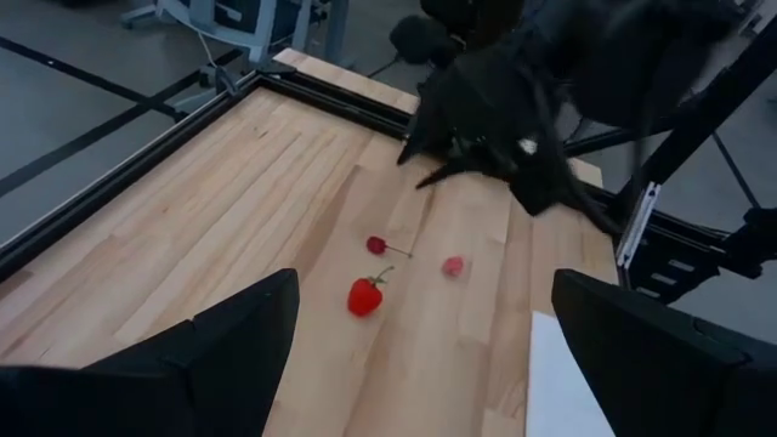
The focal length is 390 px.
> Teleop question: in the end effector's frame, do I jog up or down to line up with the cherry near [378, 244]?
Down
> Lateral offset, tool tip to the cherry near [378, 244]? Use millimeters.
Left: 30 mm
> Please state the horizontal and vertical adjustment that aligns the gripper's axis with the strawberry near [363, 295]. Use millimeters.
Left: 44 mm; down: 189 mm
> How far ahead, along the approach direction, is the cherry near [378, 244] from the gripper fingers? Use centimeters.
About 41.7 cm
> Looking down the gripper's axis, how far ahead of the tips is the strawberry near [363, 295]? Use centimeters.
About 31.8 cm
